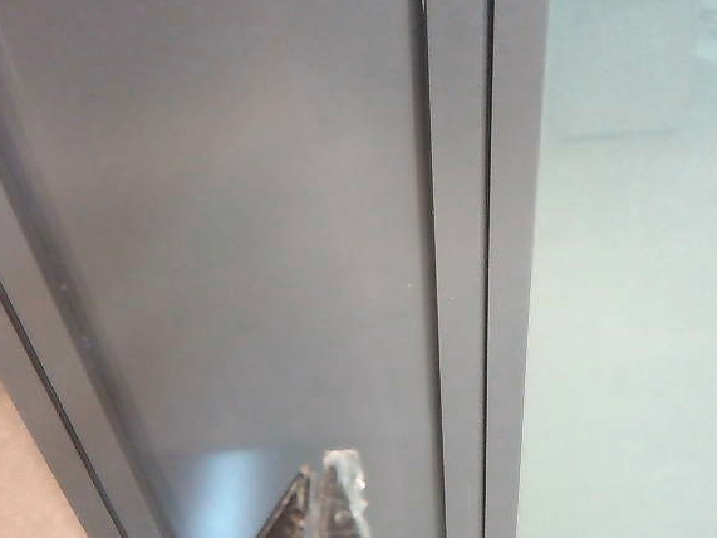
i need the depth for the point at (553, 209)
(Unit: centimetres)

Approximately 35.6 cm.

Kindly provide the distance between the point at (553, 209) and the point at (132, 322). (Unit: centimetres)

approx 26.6 cm

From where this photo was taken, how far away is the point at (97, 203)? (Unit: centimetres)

The depth is 30.4 cm.

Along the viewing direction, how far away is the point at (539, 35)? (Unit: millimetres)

It's 266 mm away.

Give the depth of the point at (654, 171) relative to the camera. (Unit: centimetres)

It's roughly 34.6 cm from the lens.

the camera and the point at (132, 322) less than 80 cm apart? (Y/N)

Y

